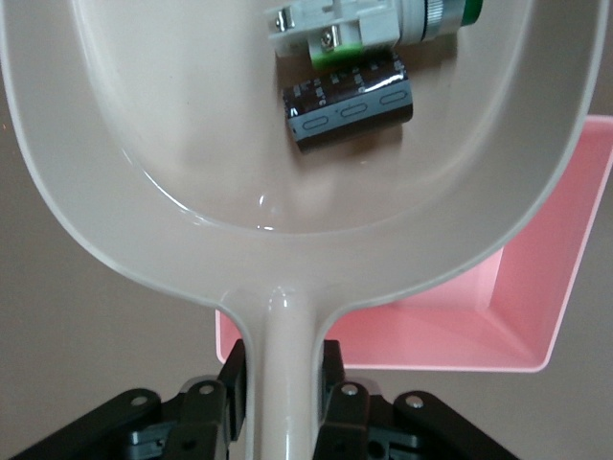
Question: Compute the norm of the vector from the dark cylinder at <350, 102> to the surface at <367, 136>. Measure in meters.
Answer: Approximately 0.020 meters

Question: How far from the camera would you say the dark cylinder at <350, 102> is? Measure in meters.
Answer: Approximately 0.177 meters

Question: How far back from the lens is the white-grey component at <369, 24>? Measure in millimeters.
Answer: Approximately 169 millimeters

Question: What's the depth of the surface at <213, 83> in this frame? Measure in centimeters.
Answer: Approximately 18.7 centimeters

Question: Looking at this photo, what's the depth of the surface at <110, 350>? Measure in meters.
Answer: Approximately 0.456 meters

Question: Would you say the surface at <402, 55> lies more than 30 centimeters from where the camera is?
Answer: No

